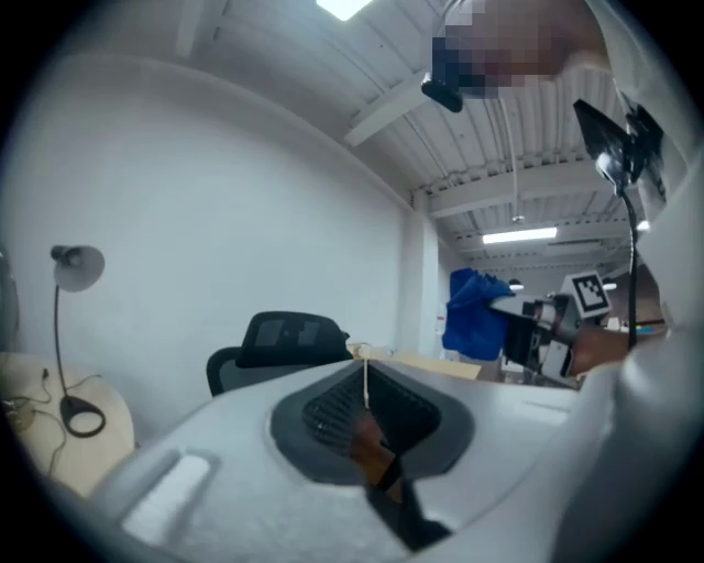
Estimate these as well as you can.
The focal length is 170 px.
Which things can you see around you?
A desk lamp, an office chair, a blue cloth, a person, a round table and ceiling lights
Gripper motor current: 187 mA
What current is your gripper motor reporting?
My gripper motor is reporting 187 mA.
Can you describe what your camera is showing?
In a white-walled room, a person wearing head-mounted gear holds a blue cloth with a hand-held gripper, with a black office chair and a desk lamp on a wooden table in the background.
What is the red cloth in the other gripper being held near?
The cloth is blue, not red; it's held up near the person.
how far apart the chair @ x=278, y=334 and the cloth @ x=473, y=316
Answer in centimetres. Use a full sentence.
A string stretched from the chair @ x=278, y=334 to the cloth @ x=473, y=316 would measure 43.9 cm.
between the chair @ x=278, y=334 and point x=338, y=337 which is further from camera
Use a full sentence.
Between point x=338, y=337 and the chair @ x=278, y=334, the one that lies farther from the camera is point x=338, y=337.
